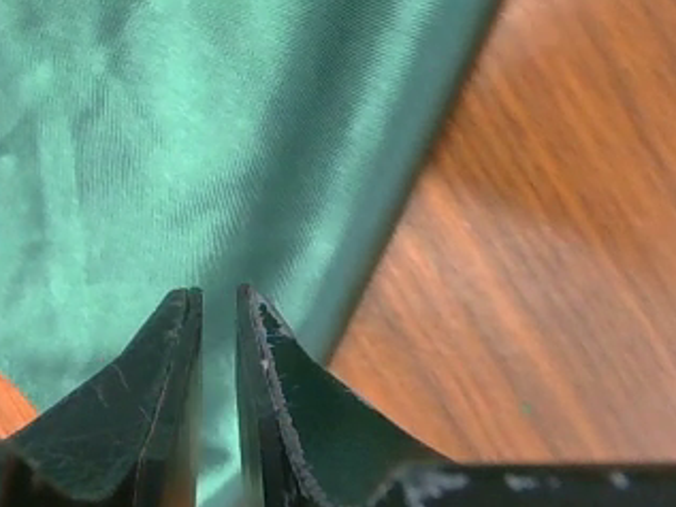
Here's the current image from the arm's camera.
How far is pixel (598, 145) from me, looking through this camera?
That's 16.1cm.
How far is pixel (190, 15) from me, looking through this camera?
That's 18.1cm.
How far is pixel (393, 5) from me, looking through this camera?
That's 16.2cm.
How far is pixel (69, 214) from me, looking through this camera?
That's 22.3cm.
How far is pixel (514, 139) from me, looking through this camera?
That's 16.6cm.
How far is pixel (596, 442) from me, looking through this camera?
That's 18.8cm.
